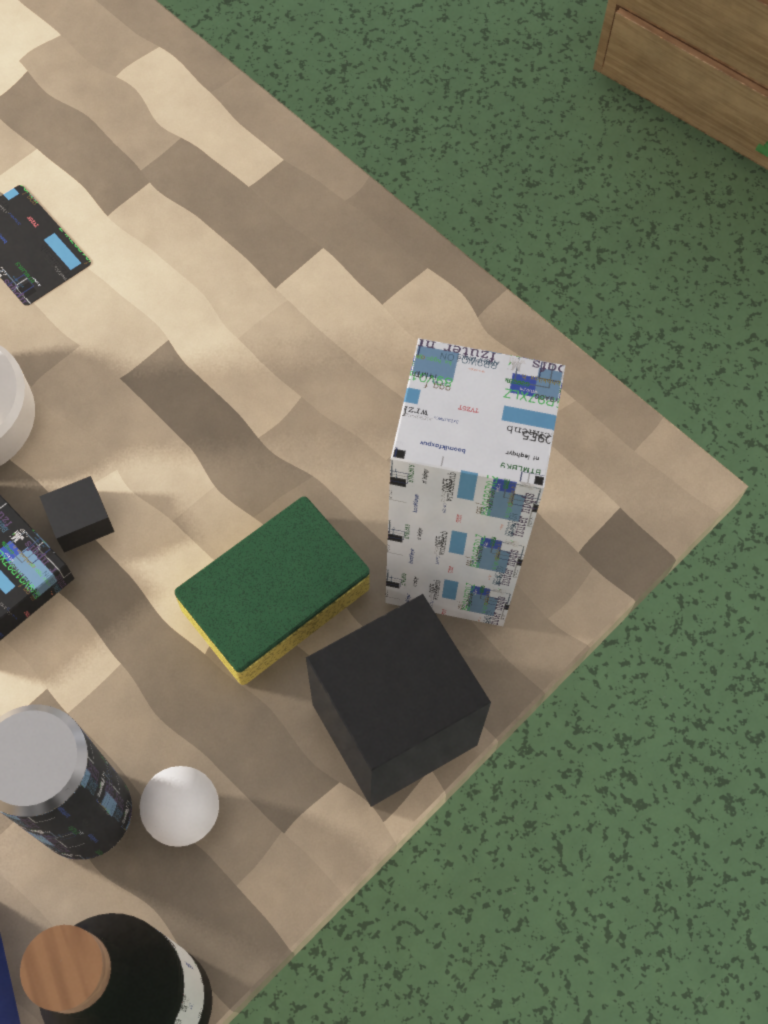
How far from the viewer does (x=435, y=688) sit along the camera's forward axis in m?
0.661

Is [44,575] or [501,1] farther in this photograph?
[501,1]

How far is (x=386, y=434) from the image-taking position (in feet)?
2.704

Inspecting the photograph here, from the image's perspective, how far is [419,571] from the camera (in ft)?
2.360

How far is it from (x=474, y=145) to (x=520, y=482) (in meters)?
1.521

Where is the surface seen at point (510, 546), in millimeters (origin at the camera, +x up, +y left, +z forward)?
(-18, -65, 662)

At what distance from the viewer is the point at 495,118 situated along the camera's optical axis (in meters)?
2.029

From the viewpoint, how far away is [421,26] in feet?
6.904

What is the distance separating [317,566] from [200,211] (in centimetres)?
29.0

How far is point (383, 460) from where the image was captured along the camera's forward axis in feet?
2.679

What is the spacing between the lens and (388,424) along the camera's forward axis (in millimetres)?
827

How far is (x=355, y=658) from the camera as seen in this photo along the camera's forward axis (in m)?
0.667

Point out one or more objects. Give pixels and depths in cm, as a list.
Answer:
- box (397, 699): 65.9 cm

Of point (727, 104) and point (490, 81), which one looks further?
point (490, 81)

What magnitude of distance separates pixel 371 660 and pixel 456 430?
5.38 inches

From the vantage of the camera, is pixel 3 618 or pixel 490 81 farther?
pixel 490 81

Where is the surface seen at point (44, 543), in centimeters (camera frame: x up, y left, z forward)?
(-1.9, 20.1, 76.5)

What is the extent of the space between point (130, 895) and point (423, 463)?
0.301 meters
